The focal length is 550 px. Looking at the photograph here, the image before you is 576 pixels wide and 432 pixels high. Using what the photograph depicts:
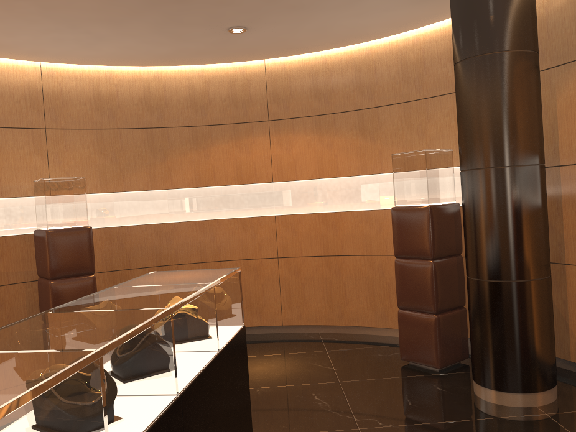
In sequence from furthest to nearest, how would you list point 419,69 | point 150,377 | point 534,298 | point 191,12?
1. point 419,69
2. point 191,12
3. point 534,298
4. point 150,377

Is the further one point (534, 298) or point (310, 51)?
point (310, 51)

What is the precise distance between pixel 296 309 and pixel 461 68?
11.7ft

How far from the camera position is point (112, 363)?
176 centimetres

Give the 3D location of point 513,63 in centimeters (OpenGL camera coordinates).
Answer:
(163, 110, -400)

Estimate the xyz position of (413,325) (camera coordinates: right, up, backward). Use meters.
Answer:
(1.16, -1.01, -5.12)

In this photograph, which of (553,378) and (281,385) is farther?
(281,385)

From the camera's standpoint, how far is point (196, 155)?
6684mm

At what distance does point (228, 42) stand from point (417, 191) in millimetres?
2496

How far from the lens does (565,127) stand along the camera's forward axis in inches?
181

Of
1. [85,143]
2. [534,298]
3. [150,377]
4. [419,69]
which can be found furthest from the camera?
[85,143]

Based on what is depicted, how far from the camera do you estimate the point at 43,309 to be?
5.46m

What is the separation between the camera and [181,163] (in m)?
6.66

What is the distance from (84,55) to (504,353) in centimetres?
496

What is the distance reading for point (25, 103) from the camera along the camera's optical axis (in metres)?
5.94

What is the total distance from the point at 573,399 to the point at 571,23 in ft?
9.65

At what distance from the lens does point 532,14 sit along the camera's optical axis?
4.06 meters

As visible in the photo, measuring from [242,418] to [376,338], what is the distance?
10.5ft

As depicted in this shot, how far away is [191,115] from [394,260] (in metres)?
2.95

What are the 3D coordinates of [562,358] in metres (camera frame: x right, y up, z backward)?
(2.37, -1.24, -4.82)

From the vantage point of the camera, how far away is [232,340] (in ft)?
10.5

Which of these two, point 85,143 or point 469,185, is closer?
point 469,185

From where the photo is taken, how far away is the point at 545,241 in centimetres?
412
